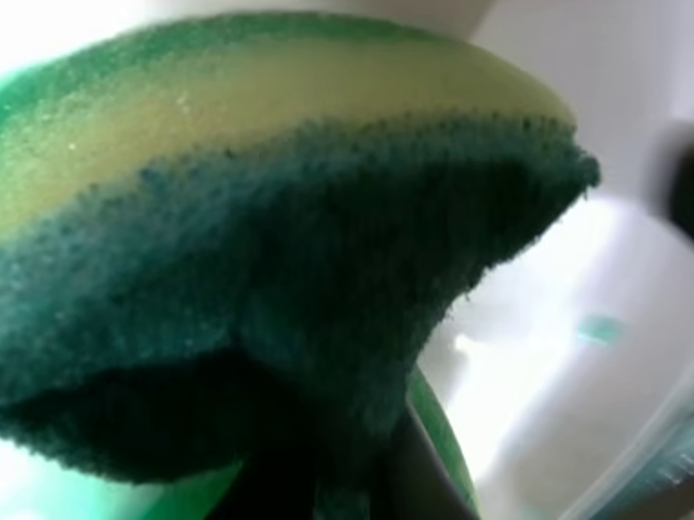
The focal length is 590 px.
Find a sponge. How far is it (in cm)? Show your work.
Location: (236, 231)
Edge pixels: (244, 13), (278, 432)
Size in pixels = √((278 - 244)² + (432 - 13)²) = 420 px
Actual size ≈ 5.1 cm
Distance = focal length · actual size / size in pixels = 590 · 5.1 / 420 = 7.2 cm
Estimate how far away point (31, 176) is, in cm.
6.3
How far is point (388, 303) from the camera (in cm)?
7.3
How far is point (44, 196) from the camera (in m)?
0.064
